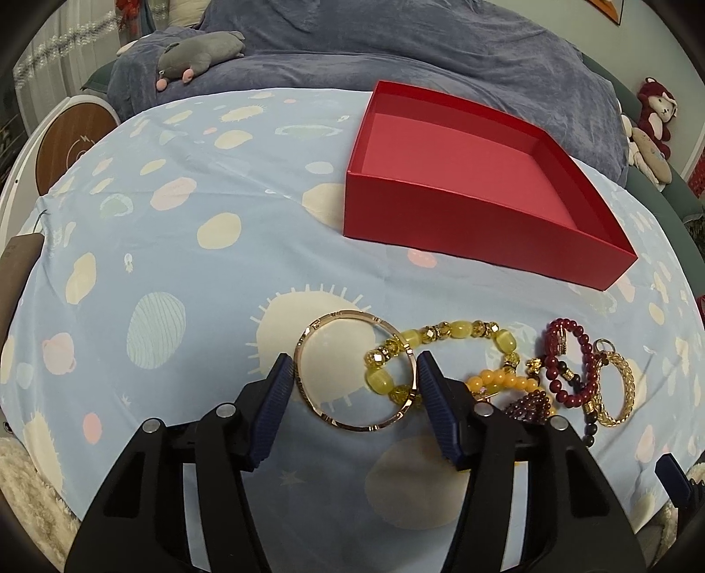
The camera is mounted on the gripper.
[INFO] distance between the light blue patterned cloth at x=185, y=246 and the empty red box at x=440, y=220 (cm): 16.5
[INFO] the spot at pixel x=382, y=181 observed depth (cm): 13.1
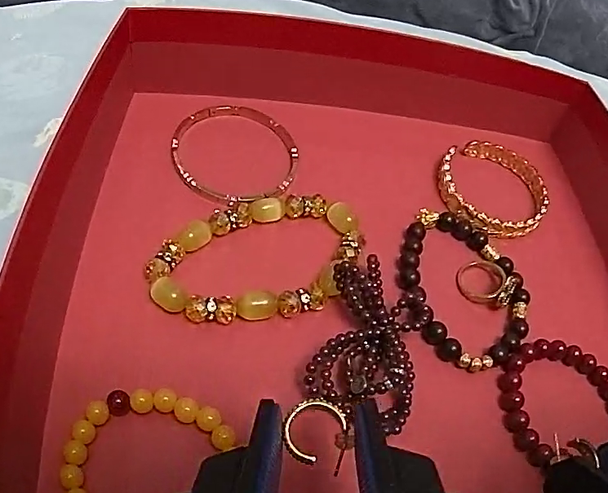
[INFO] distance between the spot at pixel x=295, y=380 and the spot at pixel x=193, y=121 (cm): 13.0
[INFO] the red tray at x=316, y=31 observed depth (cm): 21.6
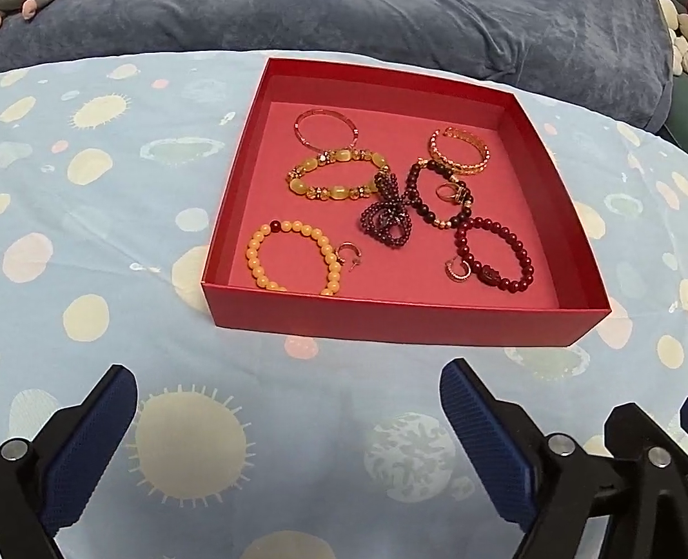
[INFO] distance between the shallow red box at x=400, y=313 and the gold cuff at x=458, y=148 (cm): 21.5
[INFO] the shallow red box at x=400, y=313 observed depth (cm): 19.8
